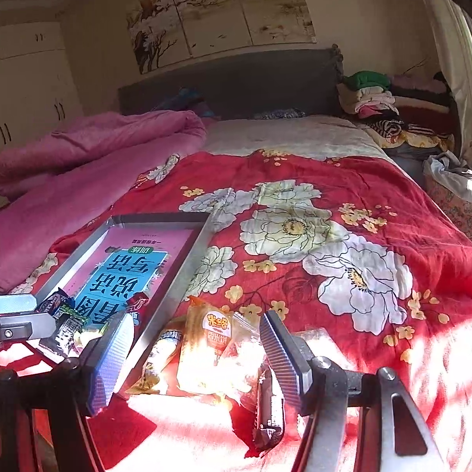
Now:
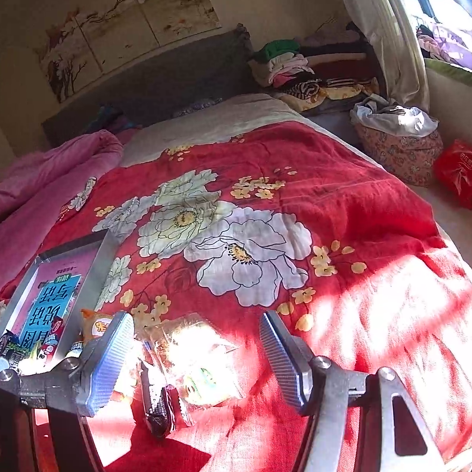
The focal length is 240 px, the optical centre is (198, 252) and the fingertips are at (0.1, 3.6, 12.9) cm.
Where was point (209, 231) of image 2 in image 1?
[328, 249]
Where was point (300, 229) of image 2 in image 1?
[406, 271]
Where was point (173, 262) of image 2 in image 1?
[291, 270]
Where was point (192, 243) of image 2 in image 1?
[312, 256]
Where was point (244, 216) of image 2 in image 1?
[360, 244]
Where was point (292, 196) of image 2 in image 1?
[396, 237]
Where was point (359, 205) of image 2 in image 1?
[452, 264]
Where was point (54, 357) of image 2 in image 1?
[139, 340]
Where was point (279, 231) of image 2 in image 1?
[390, 268]
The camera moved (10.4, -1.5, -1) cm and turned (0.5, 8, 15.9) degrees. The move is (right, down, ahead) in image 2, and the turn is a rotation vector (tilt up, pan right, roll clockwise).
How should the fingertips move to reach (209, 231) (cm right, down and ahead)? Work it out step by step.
Match in image 1: (328, 249)
Lens distortion: too large to triangulate
Depth by eye ≈ 30.0 cm
Right of the camera = (x - centre x) * depth / focal length = (209 - 198) * 30.0 / 240 = 1.4 cm
Down from the camera = (y - centre y) * depth / focal length = (231 - 252) * 30.0 / 240 = -2.6 cm
From the fingertips = (right, down, depth) - fingertips = (1.4, -2.6, 30.0) - (0.1, 3.6, 12.9) = (1.3, -6.2, 17.1) cm
Between the fingers? no
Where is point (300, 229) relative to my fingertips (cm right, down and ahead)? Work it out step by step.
Match in image 1: (406, 271)
Lens distortion: too large to triangulate
Depth by eye ≈ 25.0 cm
Right of the camera ≈ 11.4 cm
Down from the camera ≈ -2.6 cm
From the fingertips = (right, down, depth) - fingertips = (11.4, -2.6, 25.0) - (0.1, 3.6, 12.9) = (11.3, -6.2, 12.1) cm
Between the fingers? no
